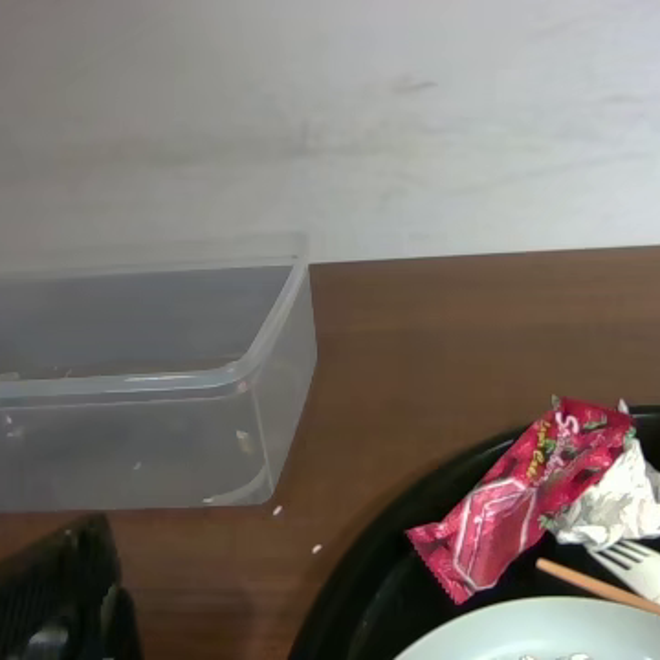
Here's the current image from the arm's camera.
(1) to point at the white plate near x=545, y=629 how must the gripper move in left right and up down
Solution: Adjust 56 mm right and 148 mm down.
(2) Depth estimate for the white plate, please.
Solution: About 247 mm from the camera.
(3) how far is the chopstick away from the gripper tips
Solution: 202 mm from the fingertips.
